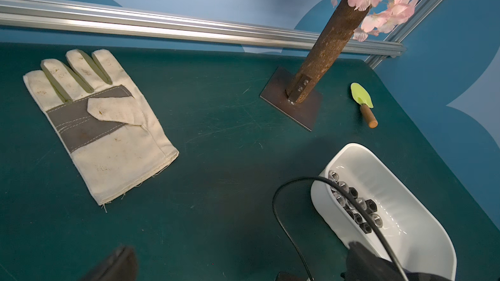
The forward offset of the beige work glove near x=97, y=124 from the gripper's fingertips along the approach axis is 23 cm.
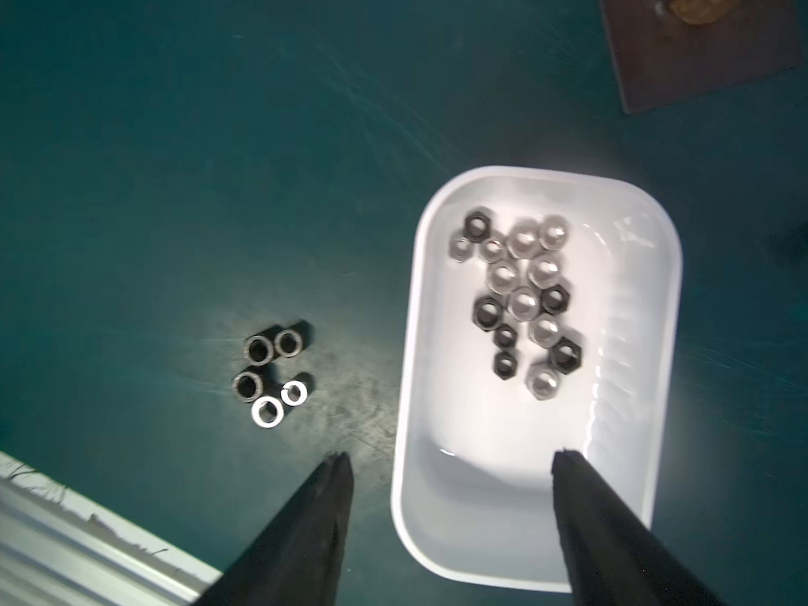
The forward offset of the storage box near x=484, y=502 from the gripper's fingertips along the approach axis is 11 cm.
